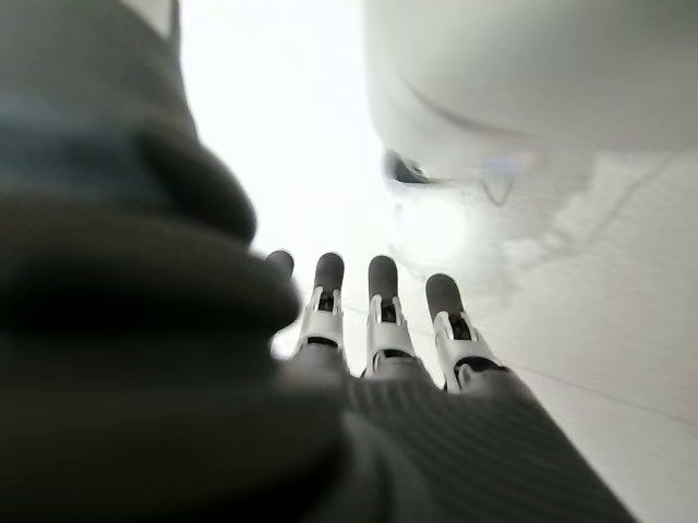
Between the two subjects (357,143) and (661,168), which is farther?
(357,143)

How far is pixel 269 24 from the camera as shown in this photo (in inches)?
22.41

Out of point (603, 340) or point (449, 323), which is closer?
point (449, 323)

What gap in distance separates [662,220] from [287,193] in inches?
21.13

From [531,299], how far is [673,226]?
16.5 cm

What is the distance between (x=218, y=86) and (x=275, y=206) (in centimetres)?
25.4

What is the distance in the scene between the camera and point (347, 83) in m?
0.554

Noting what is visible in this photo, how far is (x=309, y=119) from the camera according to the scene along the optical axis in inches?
23.23

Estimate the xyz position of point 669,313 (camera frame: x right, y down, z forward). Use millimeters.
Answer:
(400, 57, 361)

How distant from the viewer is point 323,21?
541 mm

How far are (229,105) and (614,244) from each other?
2.136 feet

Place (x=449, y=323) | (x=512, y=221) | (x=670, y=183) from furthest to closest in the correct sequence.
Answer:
(x=512, y=221)
(x=670, y=183)
(x=449, y=323)

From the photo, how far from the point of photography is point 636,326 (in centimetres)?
38.3

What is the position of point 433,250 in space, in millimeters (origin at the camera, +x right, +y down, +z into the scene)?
(191, -24, 547)

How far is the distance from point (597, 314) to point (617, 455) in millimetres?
194

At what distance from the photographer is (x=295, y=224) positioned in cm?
64.9

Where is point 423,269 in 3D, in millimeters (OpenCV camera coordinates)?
(180, 10, 565)

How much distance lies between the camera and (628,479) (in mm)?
410

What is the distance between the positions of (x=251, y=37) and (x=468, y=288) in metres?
0.579

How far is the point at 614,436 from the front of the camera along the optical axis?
41.3 centimetres

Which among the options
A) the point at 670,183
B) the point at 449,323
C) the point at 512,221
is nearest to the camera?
the point at 449,323

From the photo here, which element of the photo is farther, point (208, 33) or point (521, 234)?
point (208, 33)

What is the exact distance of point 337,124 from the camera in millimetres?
576
